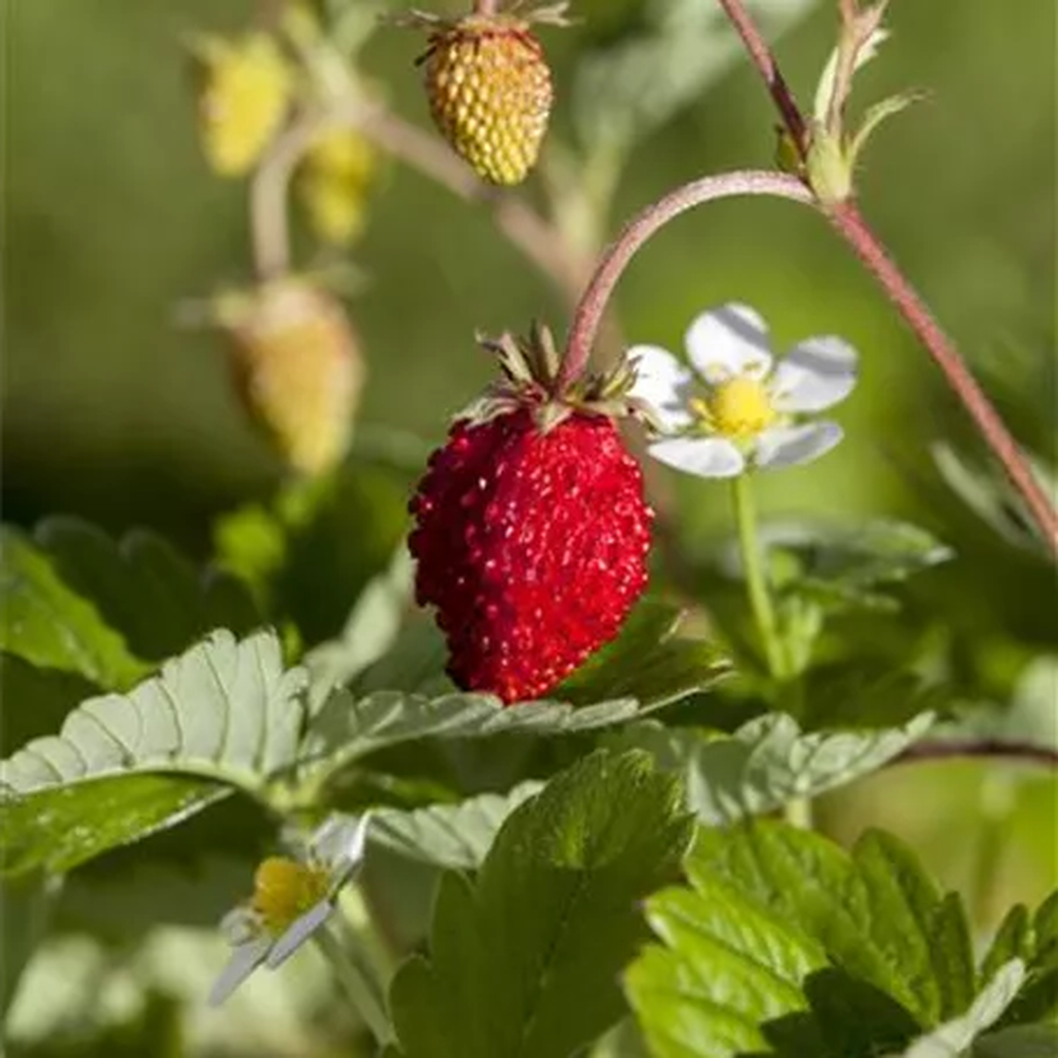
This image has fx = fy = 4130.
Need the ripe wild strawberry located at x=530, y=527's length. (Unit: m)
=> 0.021 meters
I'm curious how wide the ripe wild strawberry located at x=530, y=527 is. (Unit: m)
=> 0.013 meters
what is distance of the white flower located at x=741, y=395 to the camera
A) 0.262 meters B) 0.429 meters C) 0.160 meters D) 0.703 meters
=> A
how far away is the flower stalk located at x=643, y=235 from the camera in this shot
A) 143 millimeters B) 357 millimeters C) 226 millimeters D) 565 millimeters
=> C
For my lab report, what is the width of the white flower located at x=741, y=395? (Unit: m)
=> 0.014 meters
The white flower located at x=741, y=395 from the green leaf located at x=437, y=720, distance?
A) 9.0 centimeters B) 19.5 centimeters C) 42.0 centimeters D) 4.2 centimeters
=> D
